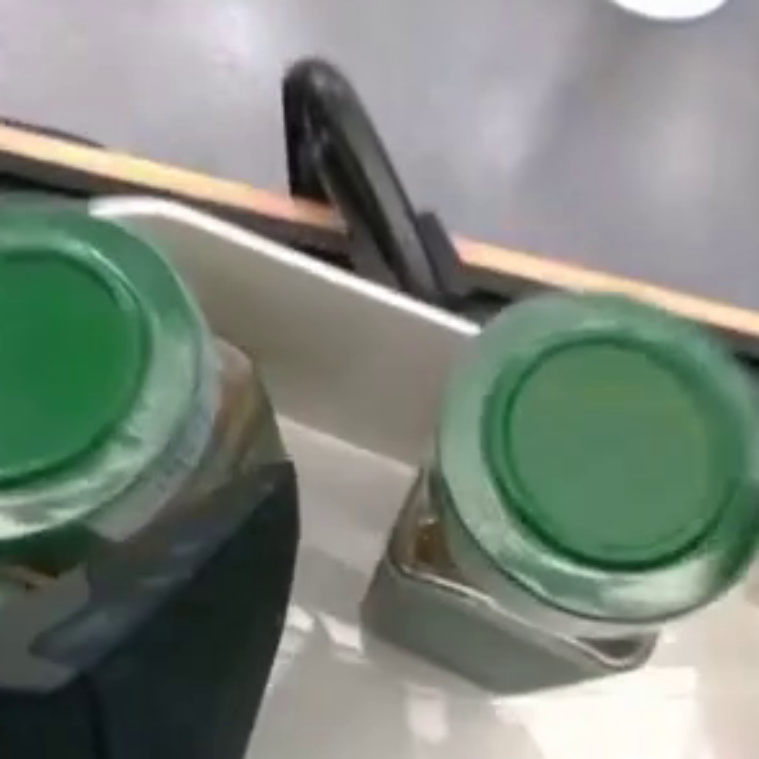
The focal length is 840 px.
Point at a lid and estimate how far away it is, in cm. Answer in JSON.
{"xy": [605, 424], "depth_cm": 10.7}
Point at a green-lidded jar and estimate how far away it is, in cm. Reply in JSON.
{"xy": [42, 404], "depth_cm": 10.0}
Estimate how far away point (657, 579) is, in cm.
10.1
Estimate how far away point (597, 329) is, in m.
0.112
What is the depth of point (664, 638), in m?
0.205
